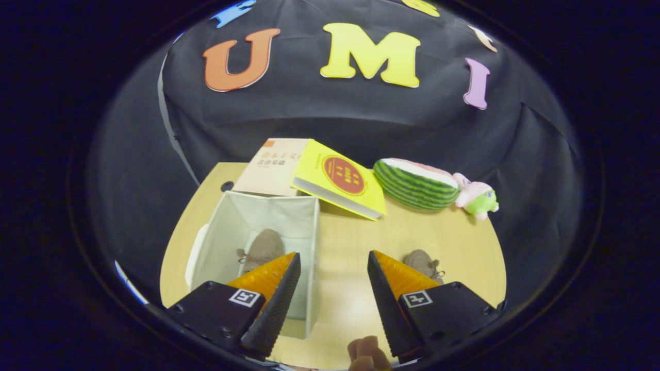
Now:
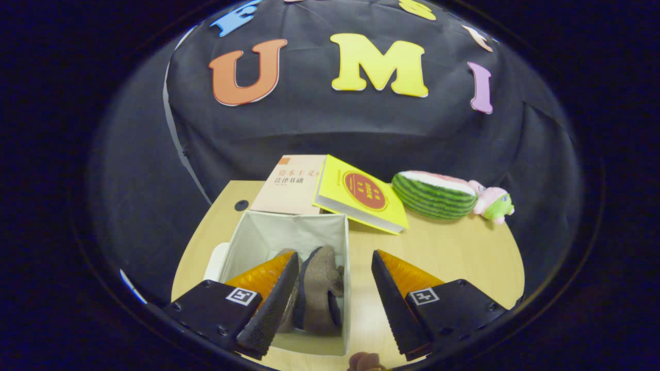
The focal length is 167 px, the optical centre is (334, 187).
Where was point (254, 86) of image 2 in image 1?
[245, 73]
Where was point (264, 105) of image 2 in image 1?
[253, 90]
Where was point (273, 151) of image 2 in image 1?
[259, 134]
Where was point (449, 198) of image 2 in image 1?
[428, 188]
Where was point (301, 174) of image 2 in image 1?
[284, 157]
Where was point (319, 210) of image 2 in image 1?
[297, 192]
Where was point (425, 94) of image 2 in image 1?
[416, 84]
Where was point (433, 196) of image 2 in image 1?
[412, 185]
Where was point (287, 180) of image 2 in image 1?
[270, 162]
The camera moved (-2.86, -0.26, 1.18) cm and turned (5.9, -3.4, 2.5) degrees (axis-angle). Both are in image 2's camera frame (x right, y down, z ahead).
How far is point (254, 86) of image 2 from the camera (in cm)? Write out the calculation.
Match in image 1: (245, 73)
Lens distortion: too large to triangulate
Estimated depth ≈ 44.1 cm
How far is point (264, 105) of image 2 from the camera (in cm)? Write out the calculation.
Match in image 1: (253, 90)
Lens distortion: too large to triangulate
Estimated depth ≈ 49.3 cm
